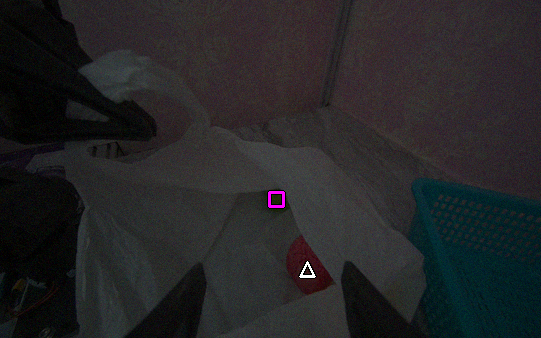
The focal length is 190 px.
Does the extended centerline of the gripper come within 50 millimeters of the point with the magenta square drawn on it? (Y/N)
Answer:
N
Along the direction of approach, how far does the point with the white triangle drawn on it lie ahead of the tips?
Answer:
approx. 98 millimeters
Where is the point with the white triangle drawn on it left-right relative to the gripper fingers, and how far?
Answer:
right by 47 millimeters
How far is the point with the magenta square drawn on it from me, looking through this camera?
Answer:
approx. 342 millimeters
